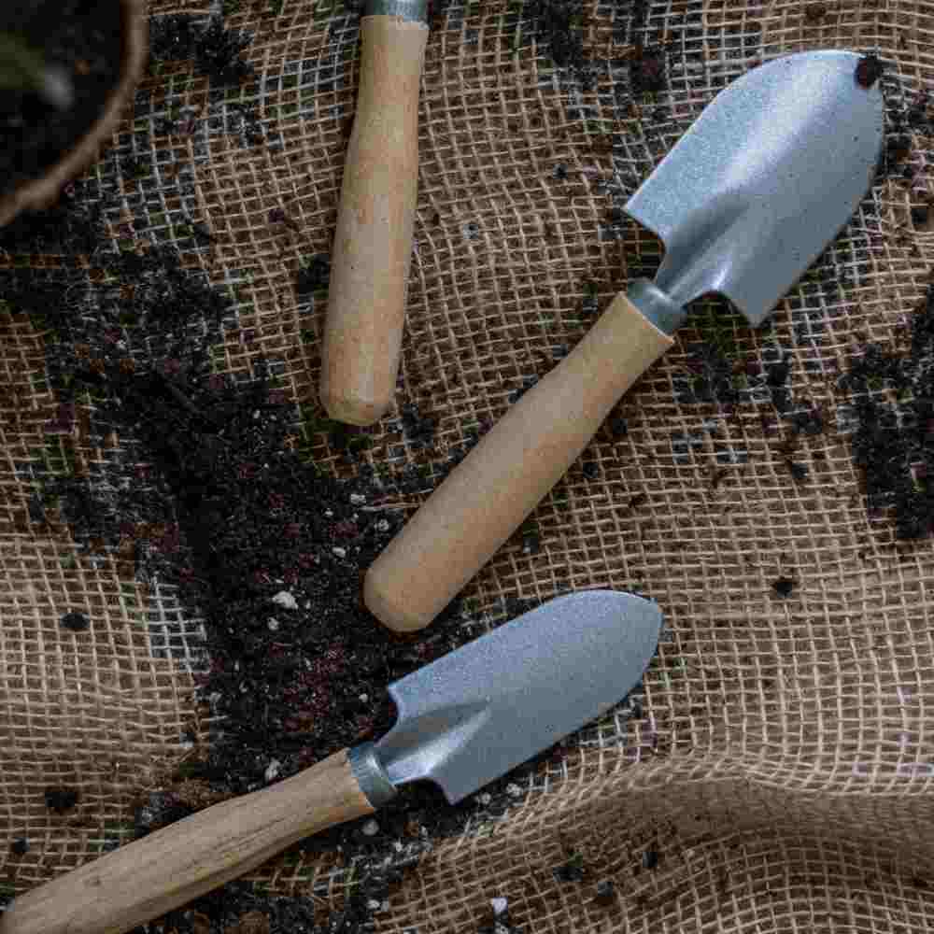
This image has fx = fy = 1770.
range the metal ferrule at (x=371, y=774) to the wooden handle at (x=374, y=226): 156 mm
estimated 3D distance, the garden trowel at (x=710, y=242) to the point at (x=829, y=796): 166 mm
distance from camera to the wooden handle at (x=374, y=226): 505 mm
